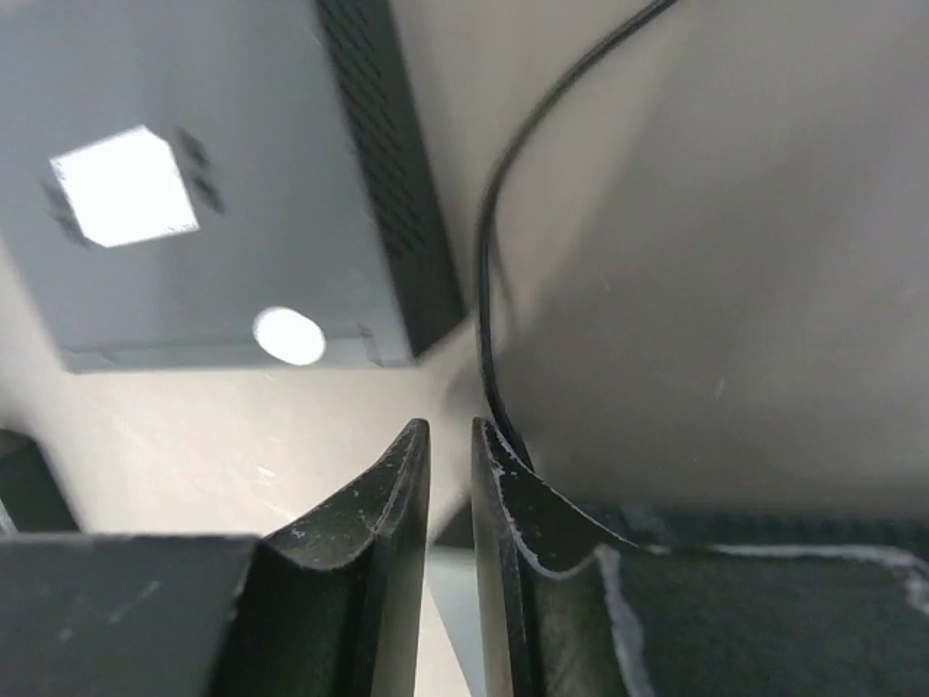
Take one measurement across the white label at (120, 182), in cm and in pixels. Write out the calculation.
Real size ~ 2.6 cm
Edge pixels: (105, 140), (142, 240)
Size in pixels = sqrt((142 - 105)**2 + (240 - 140)**2) = 107 px
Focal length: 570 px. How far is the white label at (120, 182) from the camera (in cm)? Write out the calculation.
Depth = focal length * real size / size in pixels = 570 * 2.6 / 107 = 13.9 cm
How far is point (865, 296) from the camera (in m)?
0.100
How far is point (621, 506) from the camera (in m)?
0.143
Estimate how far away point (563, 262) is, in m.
0.125
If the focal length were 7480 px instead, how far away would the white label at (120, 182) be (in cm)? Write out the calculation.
Depth = focal length * real size / size in pixels = 7480 * 2.6 / 107 = 181.8 cm
